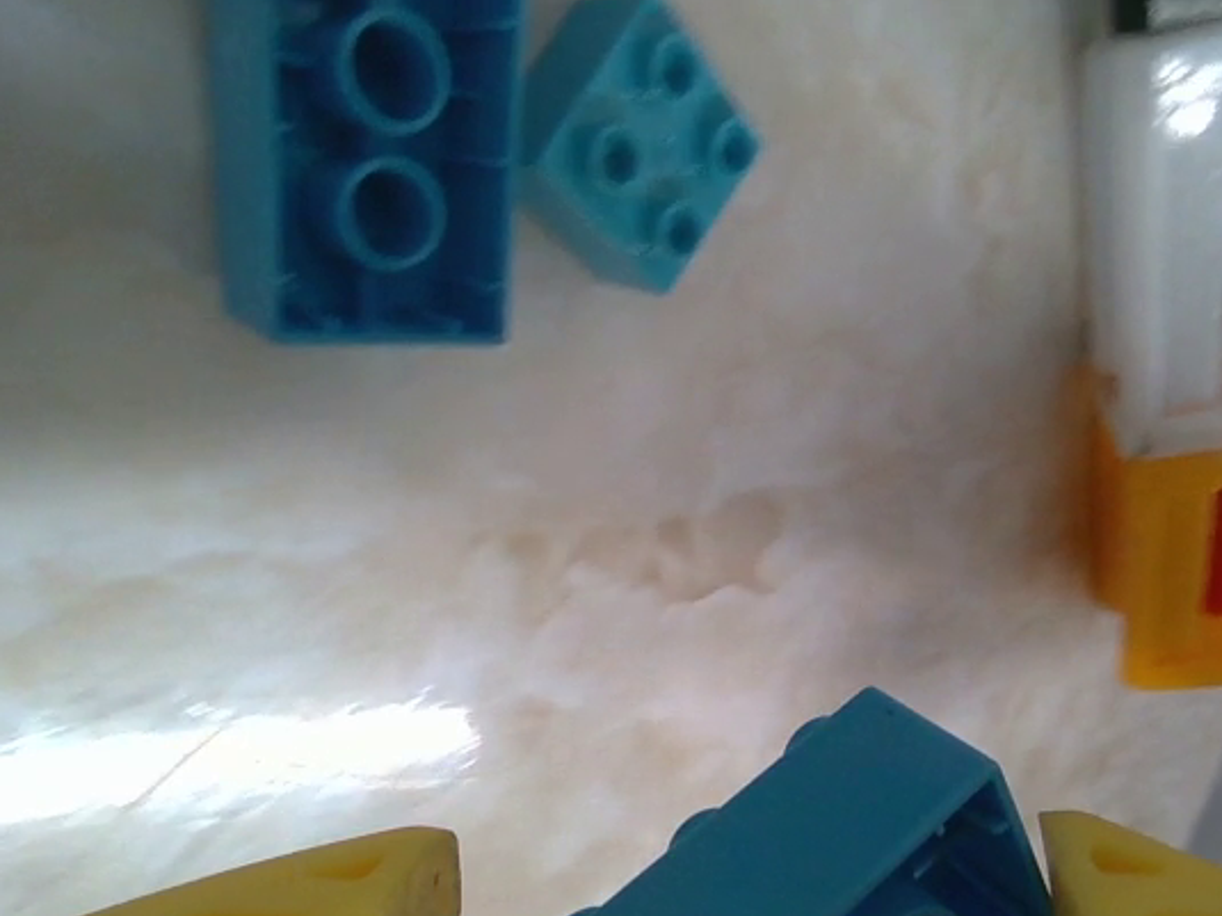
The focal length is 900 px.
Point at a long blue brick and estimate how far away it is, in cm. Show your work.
Pixel: (362, 94)
Edges: (215, 162), (512, 162)
Size in the image = 512 - 215 = 297 px
Actual size ≈ 3.7 cm
Distance = focal length · actual size / size in the image = 900 · 3.7 / 297 = 11.2 cm
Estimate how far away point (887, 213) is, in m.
0.20
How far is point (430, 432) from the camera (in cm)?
14.7
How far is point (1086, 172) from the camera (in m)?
0.24
